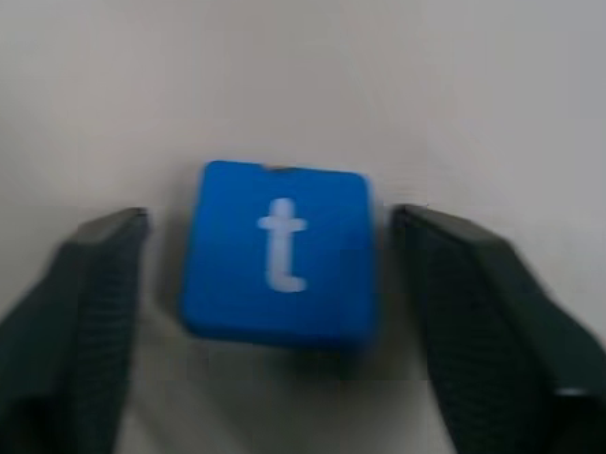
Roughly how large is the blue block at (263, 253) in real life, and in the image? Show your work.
Physical size ≈ 3.2 cm
Edges: (189, 247), (374, 264)
Size in the image = sqrt((374 - 189)^2 + (264 - 247)^2) = 186 px
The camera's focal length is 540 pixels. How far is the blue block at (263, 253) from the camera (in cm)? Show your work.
Distance = focal length * physical size / size in the image = 540 * 3.2 / 186 = 9.3 cm
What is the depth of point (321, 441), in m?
0.09
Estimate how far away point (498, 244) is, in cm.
7.7
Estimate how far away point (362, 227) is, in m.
0.10
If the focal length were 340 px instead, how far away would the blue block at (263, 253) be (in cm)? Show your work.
Distance = focal length * physical size / size in the image = 340 * 3.2 / 186 = 5.8 cm
